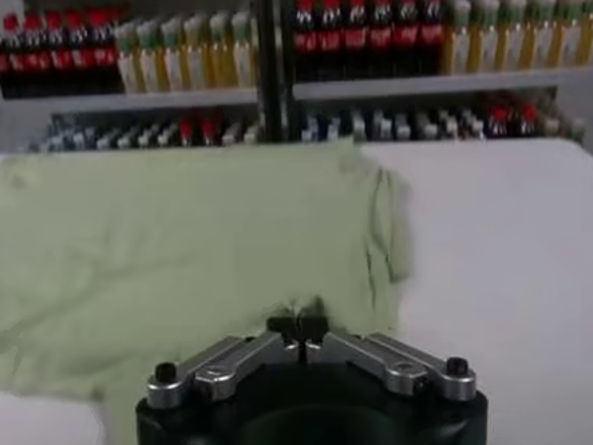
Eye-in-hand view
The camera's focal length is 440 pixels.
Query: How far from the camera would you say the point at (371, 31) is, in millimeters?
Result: Close to 1277 mm.
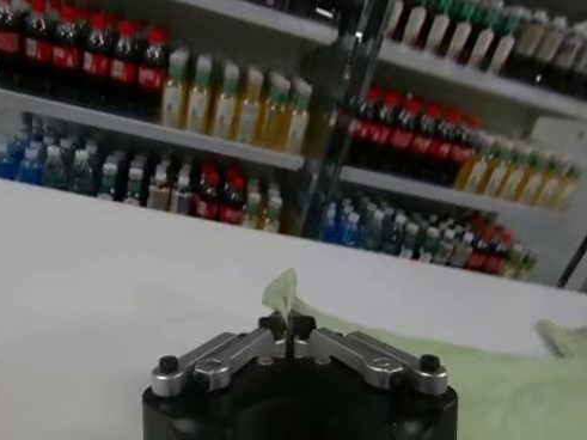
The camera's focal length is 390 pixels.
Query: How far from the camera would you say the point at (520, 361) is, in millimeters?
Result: Close to 376 mm.
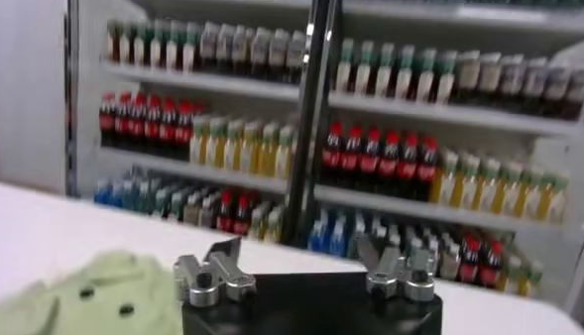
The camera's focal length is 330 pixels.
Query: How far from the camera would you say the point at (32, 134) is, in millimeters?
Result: Close to 2124 mm.
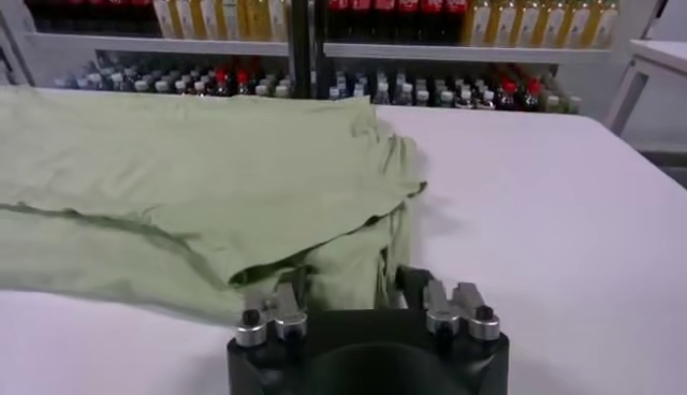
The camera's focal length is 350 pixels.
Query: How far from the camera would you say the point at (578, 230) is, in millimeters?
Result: Close to 284 mm.
